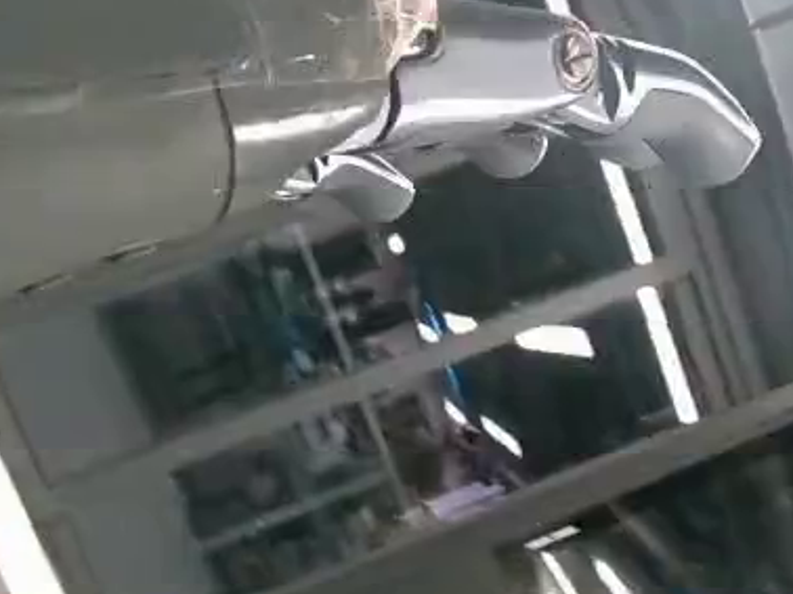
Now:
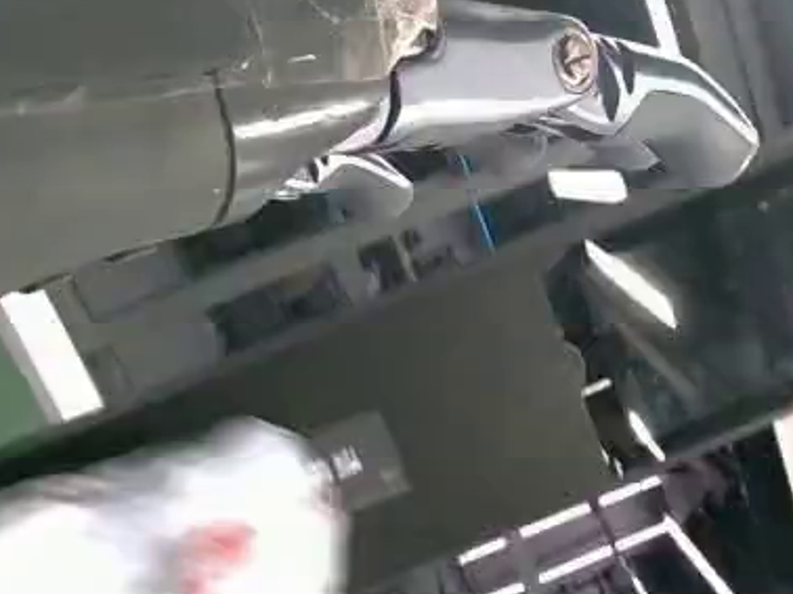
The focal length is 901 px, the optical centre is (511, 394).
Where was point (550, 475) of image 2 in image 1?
out of view
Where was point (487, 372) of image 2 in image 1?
out of view
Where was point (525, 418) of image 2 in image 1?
out of view
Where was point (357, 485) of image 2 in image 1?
out of view
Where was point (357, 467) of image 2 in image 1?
out of view
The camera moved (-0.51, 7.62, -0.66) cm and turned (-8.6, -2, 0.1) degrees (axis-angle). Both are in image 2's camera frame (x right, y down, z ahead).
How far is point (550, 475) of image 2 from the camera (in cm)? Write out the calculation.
Match in image 1: out of view, so can't triangulate
Estimated depth: about 48.4 cm
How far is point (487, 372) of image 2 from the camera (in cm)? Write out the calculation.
Match in image 1: out of view, so can't triangulate
Estimated depth: about 46.5 cm
